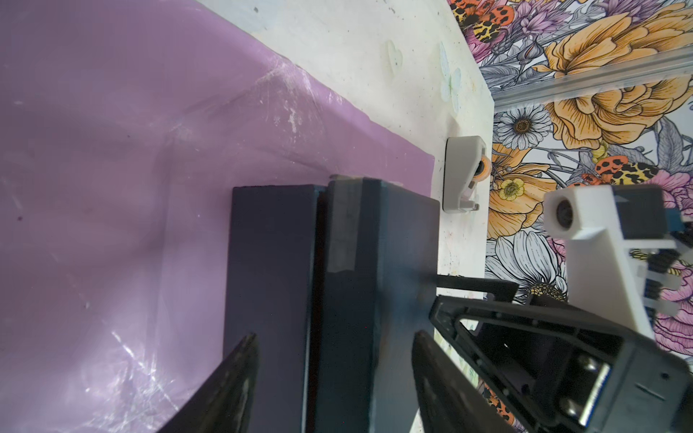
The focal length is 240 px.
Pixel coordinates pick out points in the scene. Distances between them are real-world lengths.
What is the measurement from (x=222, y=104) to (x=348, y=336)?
13.8 cm

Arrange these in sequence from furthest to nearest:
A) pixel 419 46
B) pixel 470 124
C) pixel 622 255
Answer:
pixel 470 124 > pixel 419 46 > pixel 622 255

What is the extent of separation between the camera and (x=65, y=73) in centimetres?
9.9

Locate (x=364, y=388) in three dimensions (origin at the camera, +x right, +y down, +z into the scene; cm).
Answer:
(1.2, 7.3, 10.6)

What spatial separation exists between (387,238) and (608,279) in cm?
14.0

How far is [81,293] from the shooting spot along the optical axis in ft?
0.341

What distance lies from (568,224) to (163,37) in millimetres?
258

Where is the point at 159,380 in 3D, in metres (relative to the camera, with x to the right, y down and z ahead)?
(-0.092, 0.083, 0.125)

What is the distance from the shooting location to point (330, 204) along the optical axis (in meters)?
0.119

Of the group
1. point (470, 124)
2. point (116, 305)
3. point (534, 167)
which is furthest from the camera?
point (534, 167)

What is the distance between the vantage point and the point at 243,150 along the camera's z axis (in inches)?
6.08

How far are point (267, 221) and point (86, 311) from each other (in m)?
0.083

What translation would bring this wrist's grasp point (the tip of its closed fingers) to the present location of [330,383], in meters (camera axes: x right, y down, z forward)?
(-0.002, 0.025, 0.019)

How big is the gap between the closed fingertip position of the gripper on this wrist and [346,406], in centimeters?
3.6

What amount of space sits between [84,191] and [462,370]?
56.2 cm

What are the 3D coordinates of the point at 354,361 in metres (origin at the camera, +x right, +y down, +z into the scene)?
(0.007, 0.064, 0.109)

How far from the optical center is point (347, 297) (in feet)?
0.369

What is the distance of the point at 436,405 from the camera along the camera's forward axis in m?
0.077

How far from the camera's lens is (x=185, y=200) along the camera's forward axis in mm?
132

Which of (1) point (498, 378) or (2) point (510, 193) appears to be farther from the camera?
(2) point (510, 193)

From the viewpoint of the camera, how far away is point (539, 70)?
596 millimetres

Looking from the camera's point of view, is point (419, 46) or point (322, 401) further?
point (419, 46)

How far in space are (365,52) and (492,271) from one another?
68.8cm

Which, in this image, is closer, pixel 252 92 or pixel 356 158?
pixel 252 92

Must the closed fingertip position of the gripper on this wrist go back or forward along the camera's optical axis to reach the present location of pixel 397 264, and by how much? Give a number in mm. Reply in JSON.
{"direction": "forward", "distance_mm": 32}

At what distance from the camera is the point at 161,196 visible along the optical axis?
0.124m

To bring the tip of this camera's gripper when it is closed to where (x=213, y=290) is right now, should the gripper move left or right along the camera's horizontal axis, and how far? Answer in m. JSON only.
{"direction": "left", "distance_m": 0.072}
